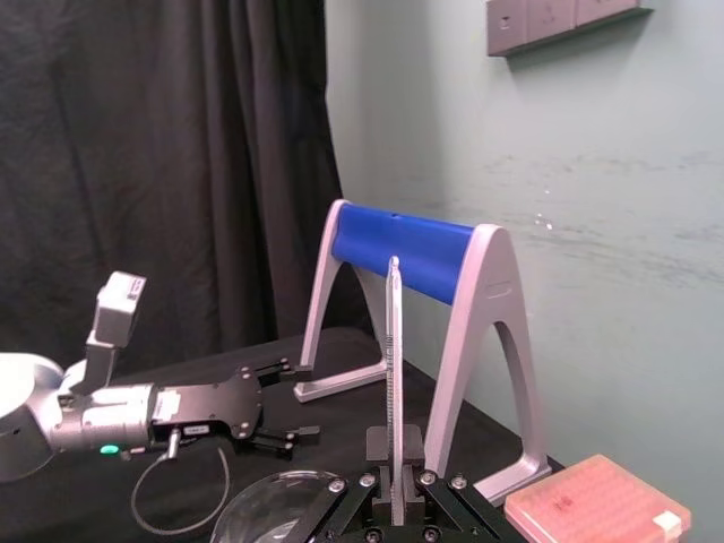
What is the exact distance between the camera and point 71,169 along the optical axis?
1118 mm

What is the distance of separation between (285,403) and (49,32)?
1.07 metres

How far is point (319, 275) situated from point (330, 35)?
1.03 metres

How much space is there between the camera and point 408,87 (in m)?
1.03

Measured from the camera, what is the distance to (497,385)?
0.95 metres

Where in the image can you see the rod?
(390, 338)

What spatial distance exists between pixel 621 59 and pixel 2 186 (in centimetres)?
135.9

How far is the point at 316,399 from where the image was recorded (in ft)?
2.08

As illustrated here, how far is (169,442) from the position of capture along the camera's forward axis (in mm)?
386

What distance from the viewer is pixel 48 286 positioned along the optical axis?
3.877 ft

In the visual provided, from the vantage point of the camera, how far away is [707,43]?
0.51 meters

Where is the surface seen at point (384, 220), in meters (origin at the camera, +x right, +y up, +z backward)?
(0.019, 0.064, -0.488)

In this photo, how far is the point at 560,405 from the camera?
2.651 ft

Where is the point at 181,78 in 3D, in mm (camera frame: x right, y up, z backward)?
(-450, 487, -1075)

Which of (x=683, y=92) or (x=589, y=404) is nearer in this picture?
(x=683, y=92)

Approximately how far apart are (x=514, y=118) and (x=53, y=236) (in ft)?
3.78

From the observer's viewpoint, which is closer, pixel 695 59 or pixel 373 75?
pixel 695 59

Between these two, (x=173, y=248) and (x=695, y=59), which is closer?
(x=695, y=59)
